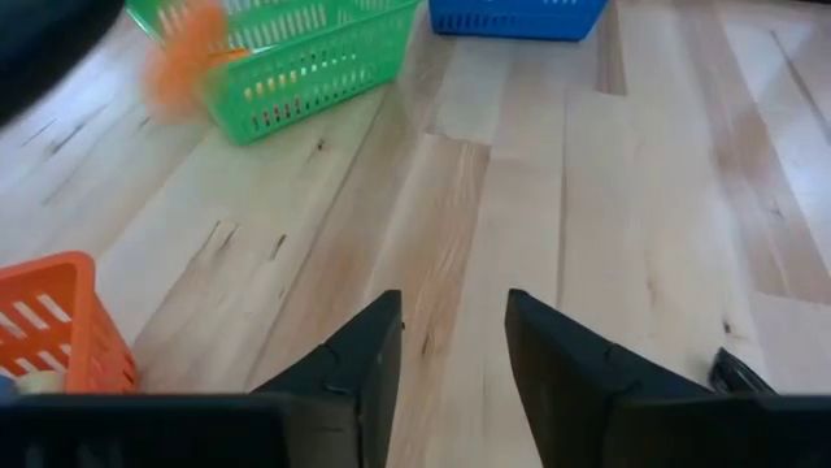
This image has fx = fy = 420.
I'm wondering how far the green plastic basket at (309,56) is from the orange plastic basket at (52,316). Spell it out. Seventeen centimetres
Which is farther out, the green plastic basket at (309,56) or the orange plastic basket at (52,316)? The green plastic basket
